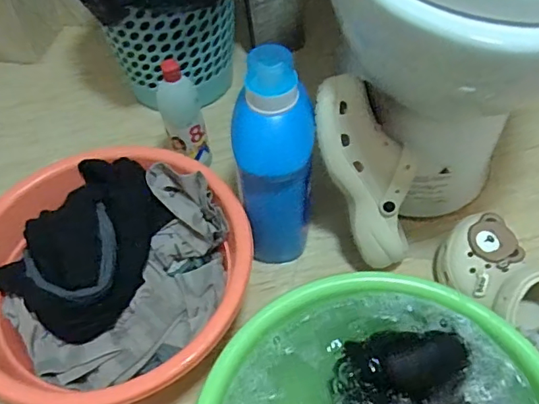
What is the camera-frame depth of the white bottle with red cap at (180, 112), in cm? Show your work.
Opposite edges: (170, 58), (200, 162)
Actual size parallel to the image plane ≈ 16.2 cm
Apparent size = √((200 - 170)² + (162 - 58)²) = 108 px
Focal length ≈ 510 px
Distance = focal length · actual size / apparent size = 510 · 16.2 / 108 = 76.5 cm
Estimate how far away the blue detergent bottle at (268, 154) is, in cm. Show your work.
Opposite edges: (272, 43), (272, 264)
Actual size parallel to the image plane ≈ 27.7 cm
Apparent size = 264 - 43 = 221 px
Distance = focal length · actual size / apparent size = 510 · 27.7 / 221 = 63.9 cm
